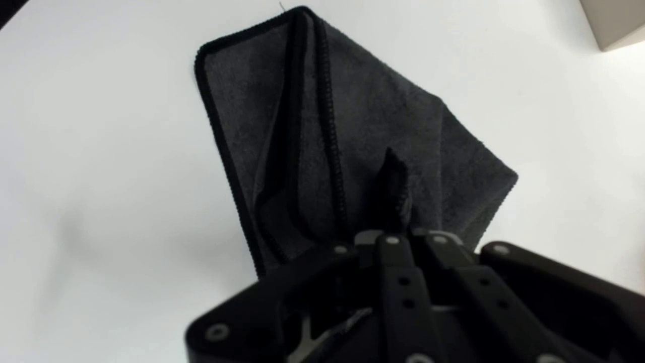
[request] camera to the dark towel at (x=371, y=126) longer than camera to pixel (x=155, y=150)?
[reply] nope
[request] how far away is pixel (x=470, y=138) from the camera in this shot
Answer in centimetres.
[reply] Its depth is about 23 cm.
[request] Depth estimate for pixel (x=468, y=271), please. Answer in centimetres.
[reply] That's 10 cm.
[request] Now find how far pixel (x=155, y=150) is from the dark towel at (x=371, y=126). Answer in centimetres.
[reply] About 14 cm.
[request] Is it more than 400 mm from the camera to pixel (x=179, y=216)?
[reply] nope
